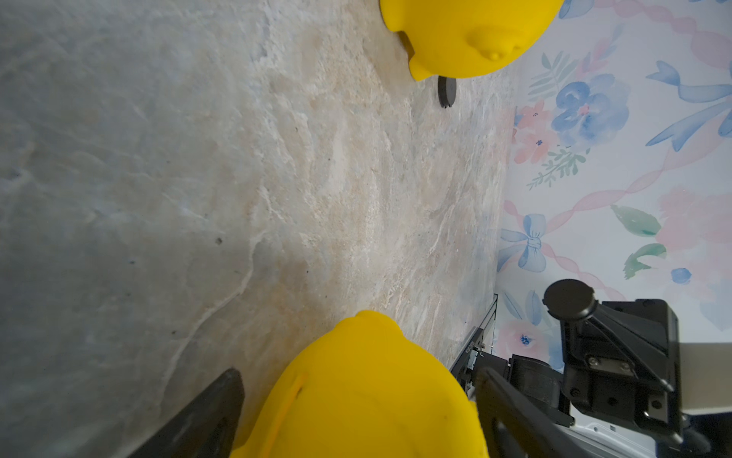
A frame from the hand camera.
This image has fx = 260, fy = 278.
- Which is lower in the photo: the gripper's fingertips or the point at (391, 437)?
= the point at (391, 437)
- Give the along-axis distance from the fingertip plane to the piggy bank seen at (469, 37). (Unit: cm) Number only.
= 11.7
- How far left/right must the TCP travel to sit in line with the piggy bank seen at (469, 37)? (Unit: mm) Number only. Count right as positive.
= 63
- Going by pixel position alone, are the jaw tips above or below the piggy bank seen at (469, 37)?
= below
